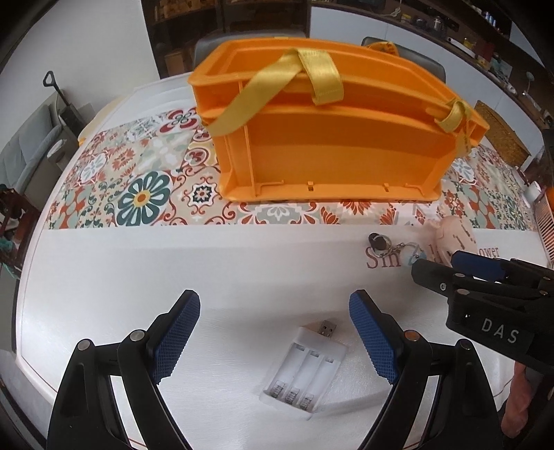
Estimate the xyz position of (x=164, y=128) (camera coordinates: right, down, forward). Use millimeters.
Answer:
(-209, -204, 328)

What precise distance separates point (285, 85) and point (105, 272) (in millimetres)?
268

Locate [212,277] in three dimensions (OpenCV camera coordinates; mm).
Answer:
(-60, 41, 196)

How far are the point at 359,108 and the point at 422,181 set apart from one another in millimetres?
150

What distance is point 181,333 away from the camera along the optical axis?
3.36 inches

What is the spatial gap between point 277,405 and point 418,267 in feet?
0.495

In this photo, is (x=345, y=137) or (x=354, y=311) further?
(x=345, y=137)

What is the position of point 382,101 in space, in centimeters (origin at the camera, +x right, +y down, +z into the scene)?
(8.2, -10.2, 12.3)

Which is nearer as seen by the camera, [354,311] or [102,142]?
[354,311]

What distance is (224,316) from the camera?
0.179 m

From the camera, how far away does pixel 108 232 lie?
222 millimetres

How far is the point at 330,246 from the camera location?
21.1 cm

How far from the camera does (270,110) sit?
0.428 ft

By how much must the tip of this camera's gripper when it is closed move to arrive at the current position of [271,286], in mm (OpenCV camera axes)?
(-3, 12, 62)

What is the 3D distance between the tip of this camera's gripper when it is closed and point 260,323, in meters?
0.064

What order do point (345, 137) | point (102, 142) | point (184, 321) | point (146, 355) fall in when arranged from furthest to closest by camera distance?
point (102, 142) > point (345, 137) > point (184, 321) > point (146, 355)

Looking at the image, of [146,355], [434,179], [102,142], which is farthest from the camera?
[102,142]

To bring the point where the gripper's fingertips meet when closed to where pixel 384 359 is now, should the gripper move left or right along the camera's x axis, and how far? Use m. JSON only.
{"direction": "right", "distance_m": 0.044}

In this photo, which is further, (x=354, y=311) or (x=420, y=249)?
(x=420, y=249)

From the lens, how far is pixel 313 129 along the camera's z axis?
0.160 m

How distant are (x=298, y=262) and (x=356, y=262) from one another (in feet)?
0.193

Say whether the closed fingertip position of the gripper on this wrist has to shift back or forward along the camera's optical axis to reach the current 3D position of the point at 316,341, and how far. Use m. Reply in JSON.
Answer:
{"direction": "forward", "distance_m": 0.024}

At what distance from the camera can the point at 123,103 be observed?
0.439m

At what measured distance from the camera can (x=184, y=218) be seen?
229 mm

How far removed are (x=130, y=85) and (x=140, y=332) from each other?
6.172 feet

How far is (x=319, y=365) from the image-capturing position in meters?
0.151

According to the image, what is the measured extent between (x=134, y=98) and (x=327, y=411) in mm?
807
